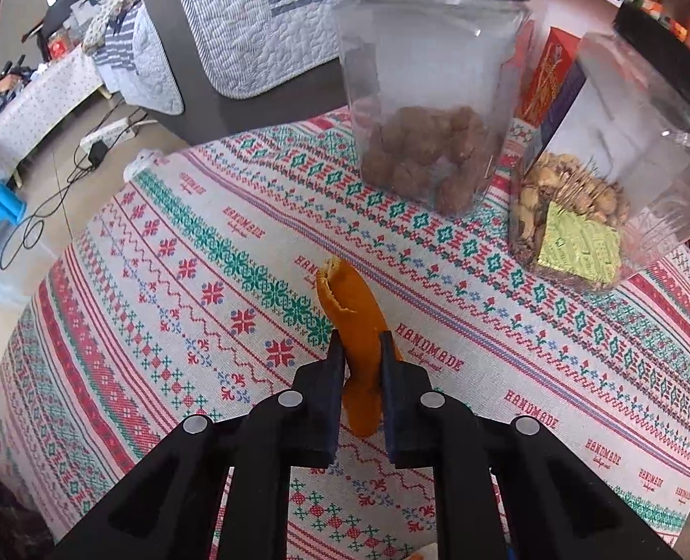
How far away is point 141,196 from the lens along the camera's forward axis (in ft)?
0.751

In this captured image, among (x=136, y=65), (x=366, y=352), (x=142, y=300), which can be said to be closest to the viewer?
(x=366, y=352)

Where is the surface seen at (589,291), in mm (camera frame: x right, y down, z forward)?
(177, 11, 172)

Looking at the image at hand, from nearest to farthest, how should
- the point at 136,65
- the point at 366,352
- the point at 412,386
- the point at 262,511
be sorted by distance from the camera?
the point at 262,511, the point at 412,386, the point at 366,352, the point at 136,65

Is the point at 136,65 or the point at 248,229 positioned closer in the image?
the point at 248,229

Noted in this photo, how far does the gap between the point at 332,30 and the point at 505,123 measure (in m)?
0.386

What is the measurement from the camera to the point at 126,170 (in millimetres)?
582

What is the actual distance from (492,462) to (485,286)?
0.444 ft

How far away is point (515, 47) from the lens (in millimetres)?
103

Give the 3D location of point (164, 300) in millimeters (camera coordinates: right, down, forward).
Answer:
(-125, 15, 186)

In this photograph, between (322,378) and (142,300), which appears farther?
(142,300)

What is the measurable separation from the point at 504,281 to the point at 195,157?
279mm

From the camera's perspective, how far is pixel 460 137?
15.5 cm

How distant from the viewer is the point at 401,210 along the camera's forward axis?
0.206m

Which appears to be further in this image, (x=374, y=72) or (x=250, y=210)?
(x=250, y=210)

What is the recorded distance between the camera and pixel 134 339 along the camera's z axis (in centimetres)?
17.5

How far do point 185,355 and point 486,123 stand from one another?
22.7cm

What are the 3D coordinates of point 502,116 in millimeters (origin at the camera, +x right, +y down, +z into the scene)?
(91, -96, 144)

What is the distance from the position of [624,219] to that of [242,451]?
244 mm

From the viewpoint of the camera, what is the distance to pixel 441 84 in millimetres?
126

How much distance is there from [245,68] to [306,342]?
36.4 cm

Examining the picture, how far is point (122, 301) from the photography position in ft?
0.613

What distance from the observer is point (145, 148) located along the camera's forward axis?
0.636 meters
